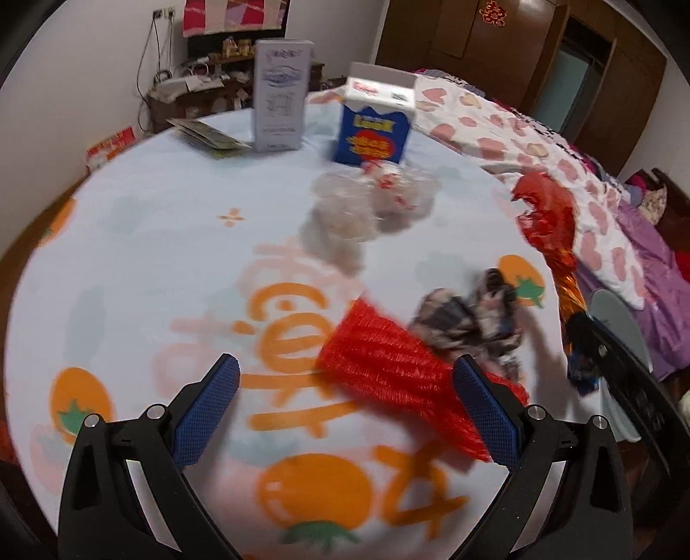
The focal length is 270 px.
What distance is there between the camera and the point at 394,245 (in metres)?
0.20

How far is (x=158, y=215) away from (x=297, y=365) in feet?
0.57

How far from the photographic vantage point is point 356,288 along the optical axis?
0.561 ft

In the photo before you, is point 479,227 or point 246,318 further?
point 479,227

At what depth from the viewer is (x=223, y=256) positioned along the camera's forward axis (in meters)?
0.17

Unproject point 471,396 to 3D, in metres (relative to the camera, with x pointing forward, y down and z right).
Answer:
(0.090, 0.044, 0.050)

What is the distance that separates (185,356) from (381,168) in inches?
7.27

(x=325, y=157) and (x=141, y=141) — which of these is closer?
(x=325, y=157)

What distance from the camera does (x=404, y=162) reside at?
285mm

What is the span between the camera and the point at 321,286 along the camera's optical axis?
16.8 cm

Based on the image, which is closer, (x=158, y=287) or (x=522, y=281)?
(x=158, y=287)

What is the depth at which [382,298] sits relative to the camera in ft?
0.56

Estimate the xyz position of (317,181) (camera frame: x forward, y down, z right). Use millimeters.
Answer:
(169, -69, -19)

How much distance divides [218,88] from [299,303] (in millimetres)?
1787

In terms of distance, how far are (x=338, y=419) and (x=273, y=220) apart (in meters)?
0.15

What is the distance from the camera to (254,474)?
0.321 ft

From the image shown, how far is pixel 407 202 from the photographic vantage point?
0.20 m

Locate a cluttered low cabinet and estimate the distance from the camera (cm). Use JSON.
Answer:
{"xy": [189, 94], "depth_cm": 105.1}
